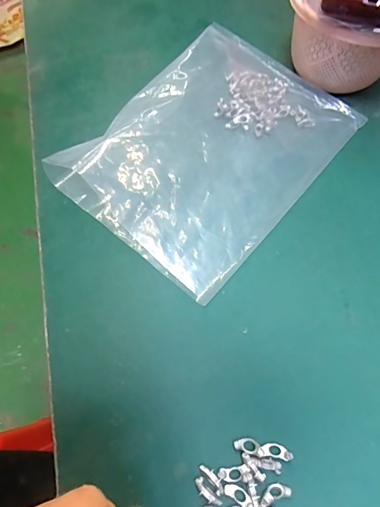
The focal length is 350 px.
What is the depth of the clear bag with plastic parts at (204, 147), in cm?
35.2
